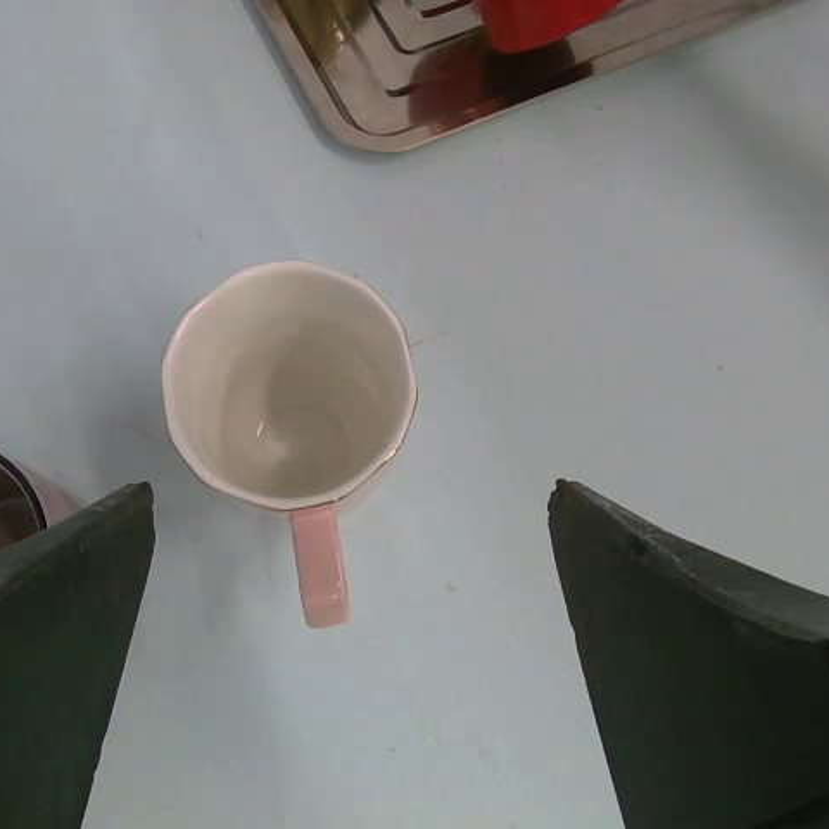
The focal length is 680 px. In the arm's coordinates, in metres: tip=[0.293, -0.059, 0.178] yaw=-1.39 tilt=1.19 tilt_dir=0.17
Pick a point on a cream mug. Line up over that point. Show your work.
Cream mug: pixel (287, 370)
Spot straight below the gripper: (351, 571)
Error right in the picture ~ -0.027 m
Error up in the picture ~ 0.081 m
Picture right, in the arm's axes = (cos(yaw), sin(yaw)) = (cos(-1.39), sin(-1.39)) = (0.180, -0.984)
Picture up, in the arm's axes = (-sin(yaw), cos(yaw)) = (0.984, 0.180)
Move = error right * picture right + error up * picture up = -0.027 * (0.180, -0.984) + 0.081 * (0.984, 0.180) = (0.075, 0.041) m
Target = tip + move = (0.293, -0.059) + (0.075, 0.041) = (0.368, -0.018) m
Distance to move = sqrt(0.075**2 + 0.041**2) = 0.085 m
Already lined up (within 0.02 m)? 0.085 >= 0.02, so no
